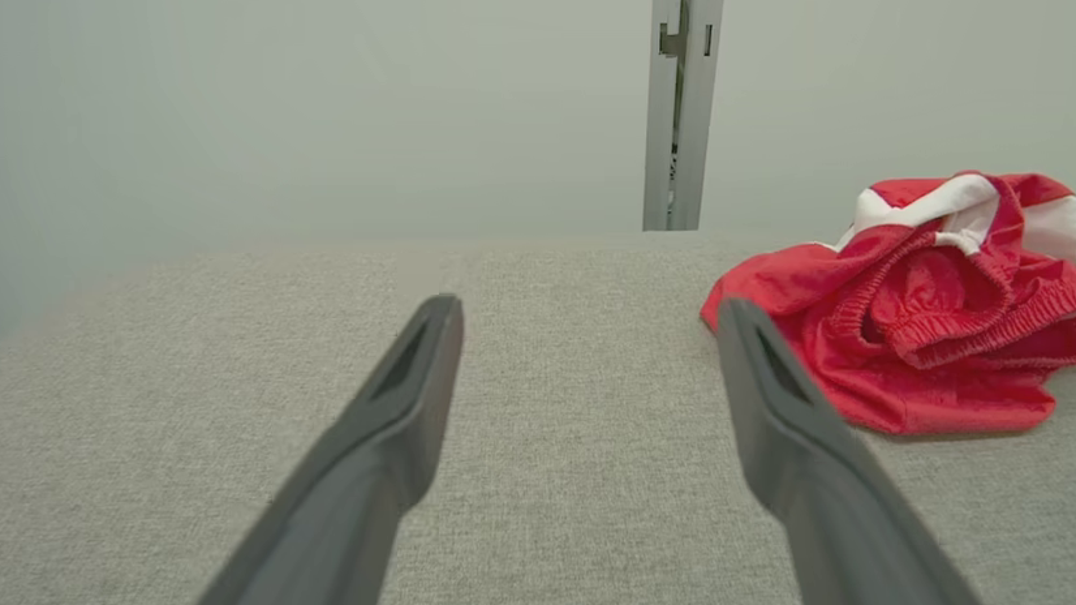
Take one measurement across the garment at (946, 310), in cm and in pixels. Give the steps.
Physical span ≈ 13.1 cm
Opposite edges: (855, 216), (1048, 415)
Span in pixels = √((1048 - 855)² + (415 - 216)²) = 277 px
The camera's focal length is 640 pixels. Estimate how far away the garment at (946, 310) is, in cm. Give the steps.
Depth = focal length · physical span / span in pixels = 640 · 13.1 / 277 = 30.3 cm
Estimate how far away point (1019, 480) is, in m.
0.273
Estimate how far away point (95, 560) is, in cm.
24.6
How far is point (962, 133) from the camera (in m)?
0.811
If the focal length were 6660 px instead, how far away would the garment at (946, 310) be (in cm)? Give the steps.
Depth = focal length · physical span / span in pixels = 6660 · 13.1 / 277 = 315.0 cm
